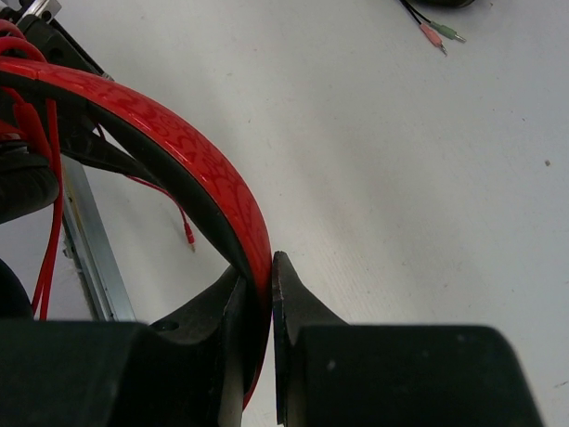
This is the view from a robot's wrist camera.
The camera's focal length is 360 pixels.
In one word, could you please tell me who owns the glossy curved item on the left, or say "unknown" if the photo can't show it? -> Unknown
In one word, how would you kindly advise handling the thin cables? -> Gently
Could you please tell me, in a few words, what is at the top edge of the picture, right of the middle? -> Black cables with red and green plugs
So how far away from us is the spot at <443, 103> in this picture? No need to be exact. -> Close to 422 millimeters.
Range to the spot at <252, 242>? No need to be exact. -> 109 millimeters or so.
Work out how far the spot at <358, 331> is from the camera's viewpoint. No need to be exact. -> Estimated at 35 millimeters.
